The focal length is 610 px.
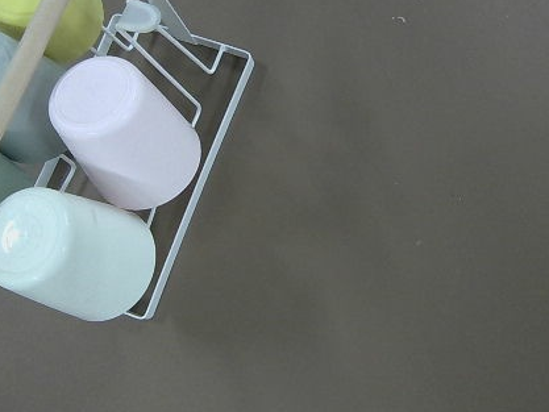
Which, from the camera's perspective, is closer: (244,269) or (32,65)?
(32,65)

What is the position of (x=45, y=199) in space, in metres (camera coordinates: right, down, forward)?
(-0.124, -0.004, 0.341)

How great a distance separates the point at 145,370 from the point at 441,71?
0.329 metres

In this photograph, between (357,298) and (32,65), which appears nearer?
(32,65)

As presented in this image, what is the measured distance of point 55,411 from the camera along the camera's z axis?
19.05 inches

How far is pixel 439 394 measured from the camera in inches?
17.23

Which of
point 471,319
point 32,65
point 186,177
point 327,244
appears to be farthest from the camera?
point 327,244

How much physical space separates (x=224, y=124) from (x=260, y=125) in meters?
0.029

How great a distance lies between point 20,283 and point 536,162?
363 millimetres

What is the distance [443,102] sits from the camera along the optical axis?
0.478 meters

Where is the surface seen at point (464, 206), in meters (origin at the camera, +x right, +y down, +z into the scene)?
(0.144, 0.000, 0.460)

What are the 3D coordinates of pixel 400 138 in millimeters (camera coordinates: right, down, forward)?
(100, -53, 478)

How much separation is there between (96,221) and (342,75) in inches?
9.47

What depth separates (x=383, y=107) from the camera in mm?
486

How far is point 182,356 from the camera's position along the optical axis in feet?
1.559

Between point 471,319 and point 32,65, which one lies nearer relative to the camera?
point 32,65

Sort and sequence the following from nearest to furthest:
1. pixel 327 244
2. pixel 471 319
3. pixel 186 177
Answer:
pixel 186 177, pixel 471 319, pixel 327 244

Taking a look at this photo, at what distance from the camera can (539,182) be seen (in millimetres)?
453

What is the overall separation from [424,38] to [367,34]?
1.84 inches

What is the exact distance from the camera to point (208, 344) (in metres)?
0.474

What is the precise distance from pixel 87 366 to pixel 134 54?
25.9cm

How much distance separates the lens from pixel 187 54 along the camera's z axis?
0.473 meters

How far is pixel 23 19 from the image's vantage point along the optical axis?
37.9 centimetres
